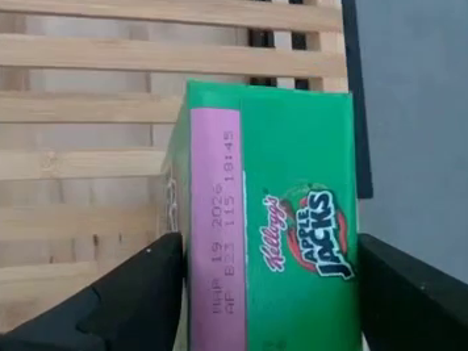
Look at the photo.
lateral/vertical alignment correction for the green cereal box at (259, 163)
Give it in centimeters. -> Left: 0.4 centimetres; up: 2.5 centimetres
From where this photo was taken, how far away is the green cereal box? Give it in centimeters. -> 9.6 centimetres
